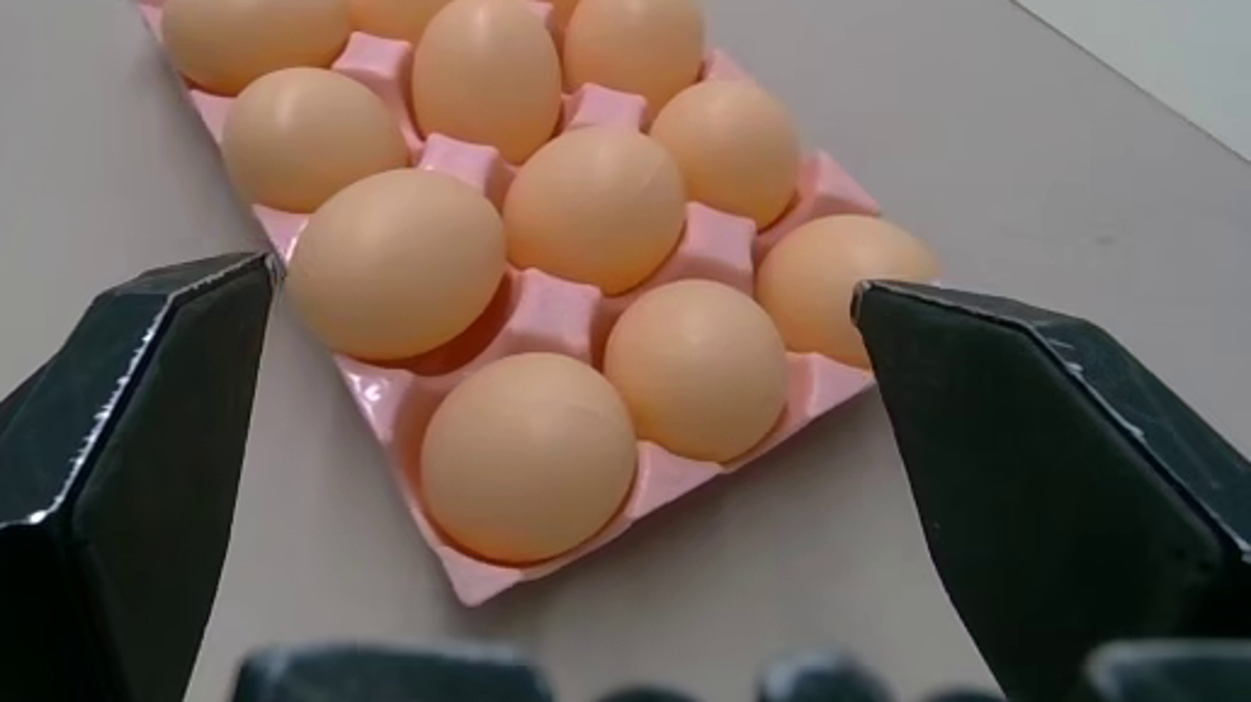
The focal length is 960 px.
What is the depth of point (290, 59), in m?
0.257
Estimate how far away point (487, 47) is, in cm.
24.7
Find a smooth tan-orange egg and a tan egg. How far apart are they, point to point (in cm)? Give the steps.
Smooth tan-orange egg: pixel (489, 66), depth ≈ 24.5 cm
Tan egg: pixel (261, 8), depth ≈ 25.5 cm
Offset across the image ≈ 6.3 cm
Depth offset = 25.5 − 24.5 = 1.0 cm
Distance = √(offset across the image² + depth offset²) = √(6.3² + 1.0²) = 6.4 cm
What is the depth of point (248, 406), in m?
0.094
